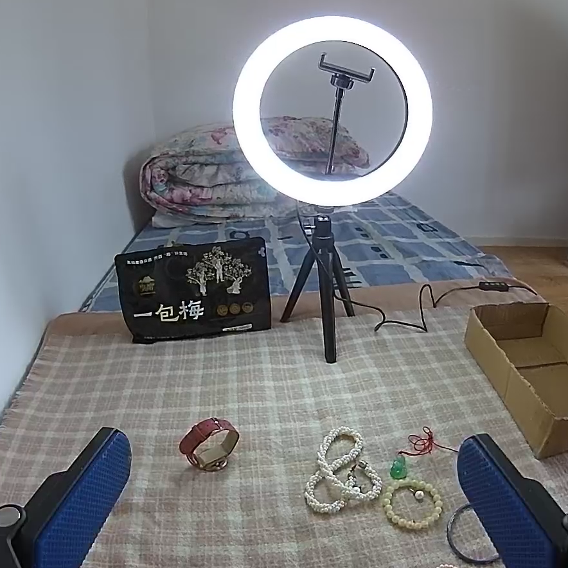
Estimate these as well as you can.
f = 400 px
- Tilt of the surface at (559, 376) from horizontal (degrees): 2
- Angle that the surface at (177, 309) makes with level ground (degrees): 75
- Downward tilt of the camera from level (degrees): 24
